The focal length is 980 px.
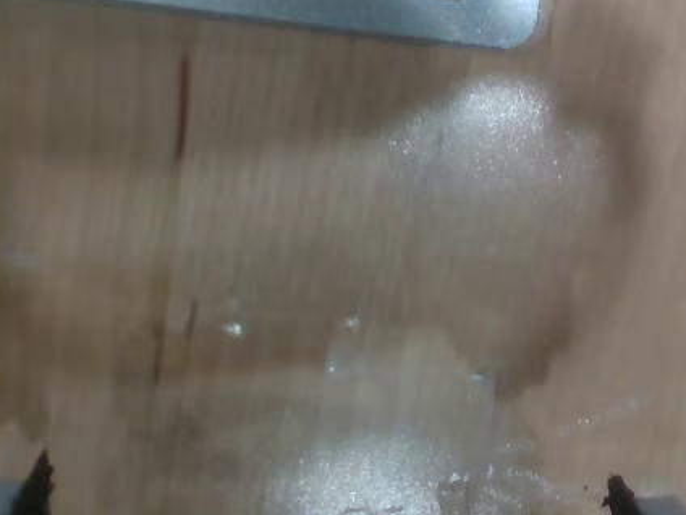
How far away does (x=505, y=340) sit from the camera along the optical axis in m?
0.163

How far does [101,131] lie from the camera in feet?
0.481

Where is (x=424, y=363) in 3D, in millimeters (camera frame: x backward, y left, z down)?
(-162, -13, 17)

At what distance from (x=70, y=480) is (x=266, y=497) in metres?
0.032

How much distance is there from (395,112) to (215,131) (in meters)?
0.028

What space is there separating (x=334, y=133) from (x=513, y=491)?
6.8cm

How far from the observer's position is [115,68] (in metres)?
0.145

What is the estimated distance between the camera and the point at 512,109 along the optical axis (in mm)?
155

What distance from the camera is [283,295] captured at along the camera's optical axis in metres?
0.156

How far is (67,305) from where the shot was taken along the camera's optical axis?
0.498 ft

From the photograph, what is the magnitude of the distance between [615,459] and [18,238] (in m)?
0.104

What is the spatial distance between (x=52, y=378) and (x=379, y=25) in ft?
0.242

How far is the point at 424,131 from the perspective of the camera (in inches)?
6.05

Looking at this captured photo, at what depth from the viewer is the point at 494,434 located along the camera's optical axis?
0.166 meters

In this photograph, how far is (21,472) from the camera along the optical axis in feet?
0.511

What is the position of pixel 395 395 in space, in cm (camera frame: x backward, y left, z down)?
(-16.2, -0.9, 2.3)

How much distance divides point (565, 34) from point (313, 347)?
0.207 ft

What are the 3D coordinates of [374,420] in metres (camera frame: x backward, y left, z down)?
(-0.163, -0.005, 0.027)
